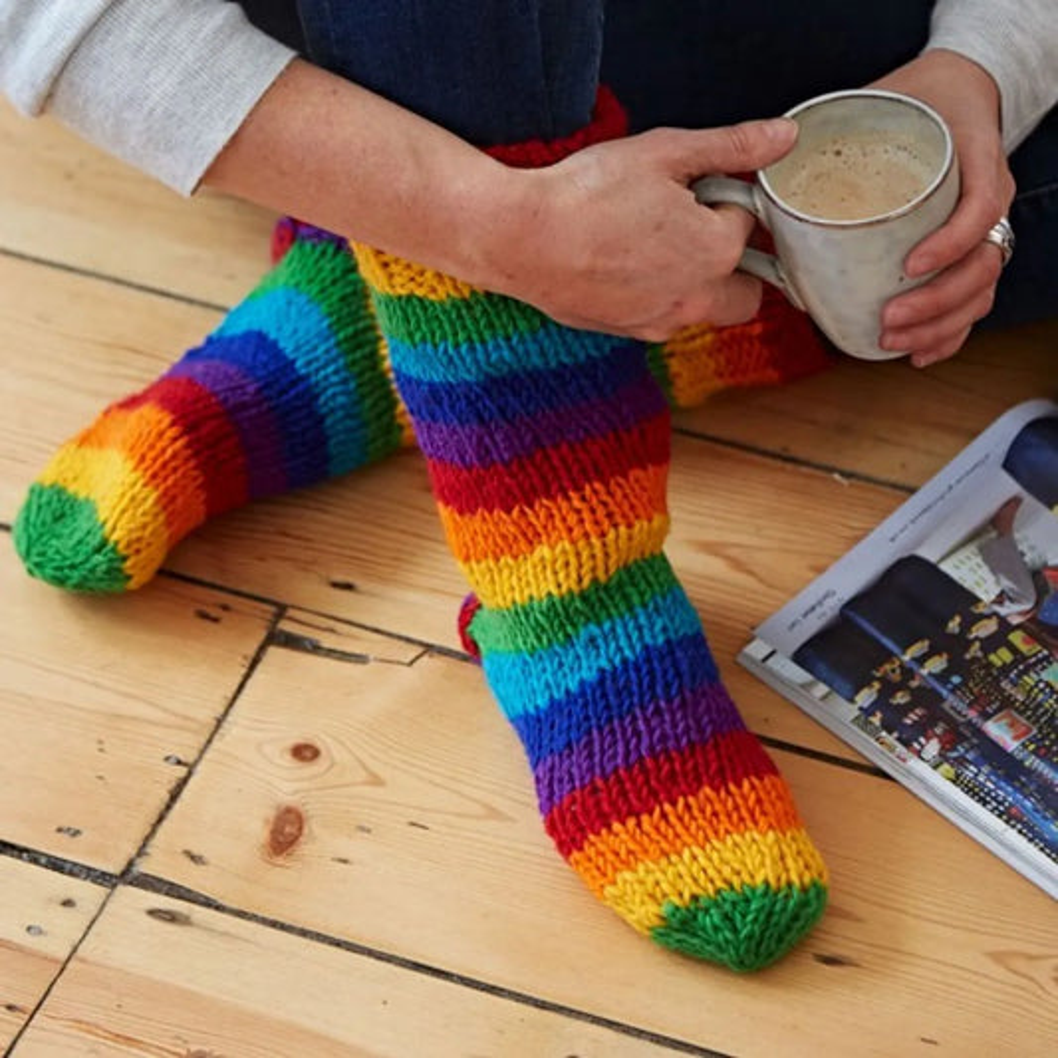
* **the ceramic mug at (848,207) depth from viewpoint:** 107 cm
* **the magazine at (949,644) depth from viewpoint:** 122 cm
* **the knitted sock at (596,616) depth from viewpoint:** 117 cm
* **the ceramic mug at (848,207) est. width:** 10 cm
